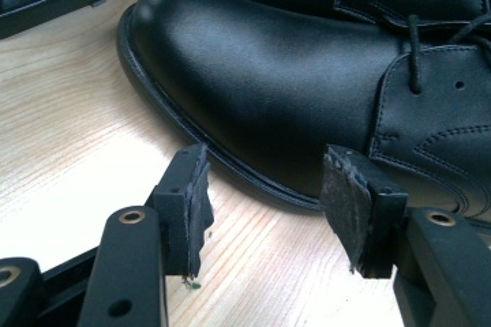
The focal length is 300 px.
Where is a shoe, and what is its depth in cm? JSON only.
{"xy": [277, 83], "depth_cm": 13.5}
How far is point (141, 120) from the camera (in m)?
0.164
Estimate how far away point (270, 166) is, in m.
0.149
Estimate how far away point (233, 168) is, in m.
0.154
